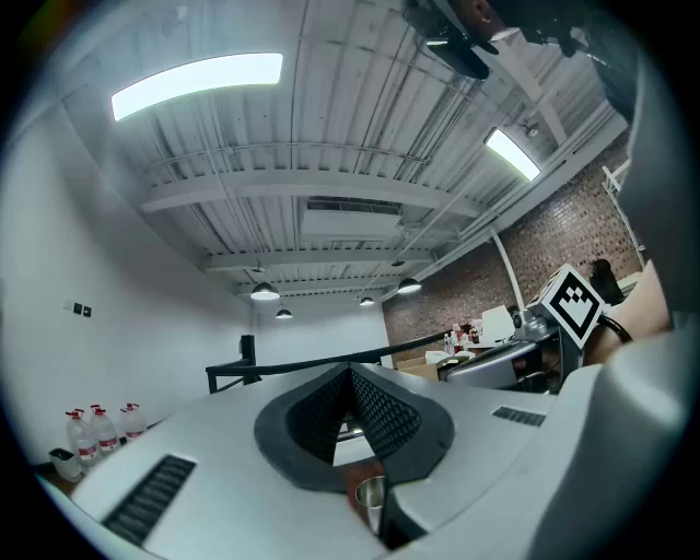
> I want the one farther from the camera, the spot at pixel (224, 236) or the spot at pixel (451, 171).
spot at pixel (224, 236)
> I want the one farther from the camera, the spot at pixel (270, 217) or the spot at pixel (345, 171).
spot at pixel (270, 217)
> I want the one farther from the camera, the spot at pixel (295, 278) or the spot at pixel (348, 220).
spot at pixel (295, 278)
> does the camera sit more than 0.6 m from the spot at pixel (218, 162)
yes
> Distance from the spot at pixel (218, 162) to the spot at pixel (345, 171), in m? Number only.
1.53
